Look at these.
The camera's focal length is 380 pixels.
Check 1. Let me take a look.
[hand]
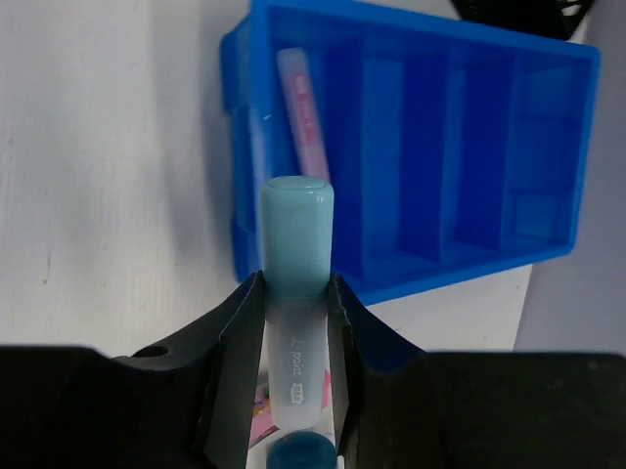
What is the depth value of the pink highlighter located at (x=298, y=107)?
288 millimeters.

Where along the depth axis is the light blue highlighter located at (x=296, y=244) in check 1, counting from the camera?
128 millimeters.

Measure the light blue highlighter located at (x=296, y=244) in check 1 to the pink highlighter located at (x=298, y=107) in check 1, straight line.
189 millimeters.

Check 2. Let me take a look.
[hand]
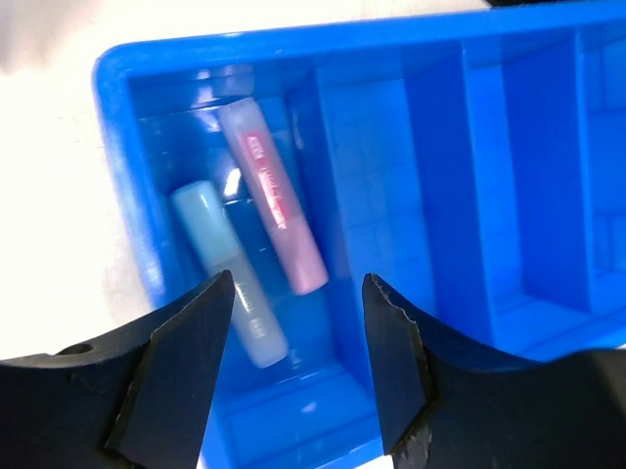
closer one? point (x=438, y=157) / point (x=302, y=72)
Point (x=302, y=72).

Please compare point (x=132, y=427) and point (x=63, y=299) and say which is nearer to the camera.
Point (x=132, y=427).

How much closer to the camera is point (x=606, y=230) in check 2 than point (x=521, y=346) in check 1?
220 millimeters.

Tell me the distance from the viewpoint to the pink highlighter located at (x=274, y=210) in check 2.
215 millimeters.

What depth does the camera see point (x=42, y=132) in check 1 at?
236 millimeters.

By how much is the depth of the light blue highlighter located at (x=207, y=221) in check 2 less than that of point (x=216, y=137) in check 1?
84 millimeters.

